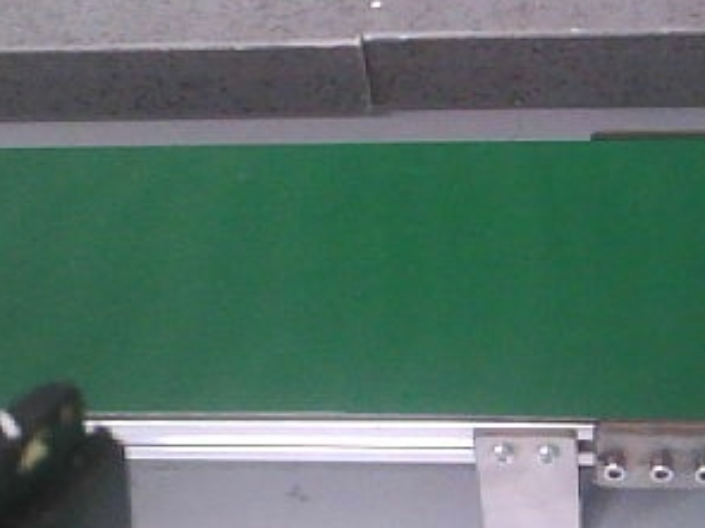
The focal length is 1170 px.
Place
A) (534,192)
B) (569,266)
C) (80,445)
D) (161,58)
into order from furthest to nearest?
(161,58) → (534,192) → (569,266) → (80,445)

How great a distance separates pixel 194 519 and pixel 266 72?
0.648 feet

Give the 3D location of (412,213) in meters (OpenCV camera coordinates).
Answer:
(0.023, -0.020, 0.465)

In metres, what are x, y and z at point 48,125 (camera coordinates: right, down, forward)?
(-0.145, -0.067, 0.580)

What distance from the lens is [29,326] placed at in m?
0.451

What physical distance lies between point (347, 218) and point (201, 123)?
0.128 m

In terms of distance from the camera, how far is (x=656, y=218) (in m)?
0.445

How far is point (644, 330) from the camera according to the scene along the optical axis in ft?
1.330

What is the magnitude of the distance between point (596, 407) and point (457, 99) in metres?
0.197

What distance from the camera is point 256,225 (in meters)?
0.474

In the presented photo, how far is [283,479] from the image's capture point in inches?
18.47

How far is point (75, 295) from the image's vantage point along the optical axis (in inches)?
18.11

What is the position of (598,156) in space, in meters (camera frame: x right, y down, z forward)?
(0.101, -0.044, 0.475)

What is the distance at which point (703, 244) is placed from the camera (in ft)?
1.412

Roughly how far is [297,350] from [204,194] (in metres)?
0.100

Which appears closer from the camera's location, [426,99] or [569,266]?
[569,266]

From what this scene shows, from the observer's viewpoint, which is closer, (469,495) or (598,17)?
(469,495)

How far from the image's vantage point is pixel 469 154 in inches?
19.14

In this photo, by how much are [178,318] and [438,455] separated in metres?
0.112

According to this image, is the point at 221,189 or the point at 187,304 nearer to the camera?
the point at 187,304

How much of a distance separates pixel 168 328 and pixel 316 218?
0.073m

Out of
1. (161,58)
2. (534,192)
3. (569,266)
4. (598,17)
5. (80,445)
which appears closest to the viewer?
(80,445)

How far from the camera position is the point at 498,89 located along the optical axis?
0.529 m
